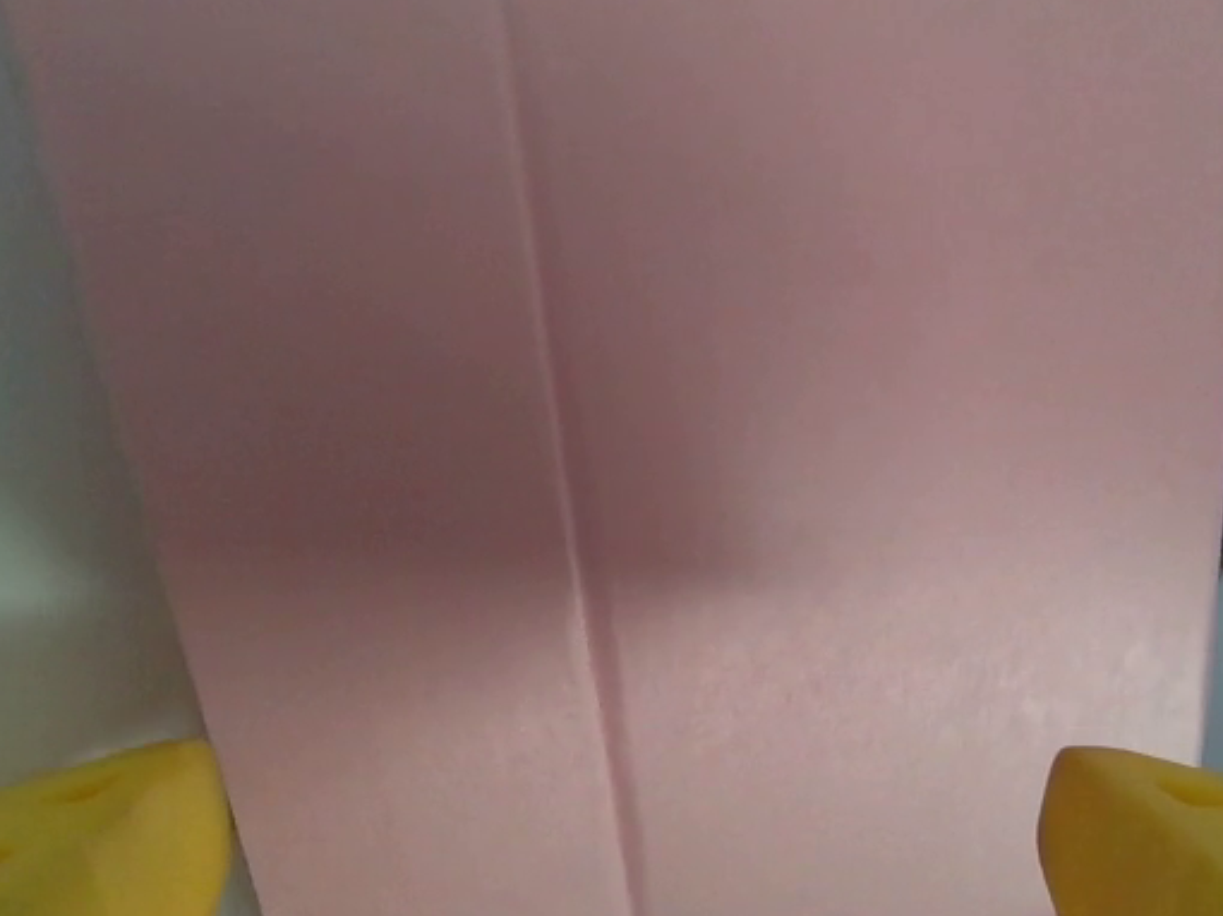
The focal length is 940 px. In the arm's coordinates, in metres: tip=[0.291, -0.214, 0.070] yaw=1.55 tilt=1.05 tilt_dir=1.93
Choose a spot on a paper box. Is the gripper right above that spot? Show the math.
Paper box: pixel (835, 466)
Going straight down, the gripper lands at: (495, 740)
Error right in the picture ≈ 0.036 m
Error up in the picture ≈ 0.028 m
Picture right, in the arm's axes = (cos(yaw), sin(yaw)) = (cos(1.55), sin(1.55)) = (0.021, 1.000)
Picture up, in the arm's axes = (-sin(yaw), cos(yaw)) = (-1.000, 0.021)
Move = error right × picture right + error up × picture up = 0.036 × (0.021, 1.000) + 0.028 × (-1.000, 0.021) = (-0.027, 0.037) m
Goal = tip + move = (0.291, -0.214) + (-0.027, 0.037) = (0.264, -0.177) m
Length of the move = √((-0.027)² + 0.037²) = 0.046 m
Lined up (within 0.02 m)? 0.046 ≥ 0.02, so no
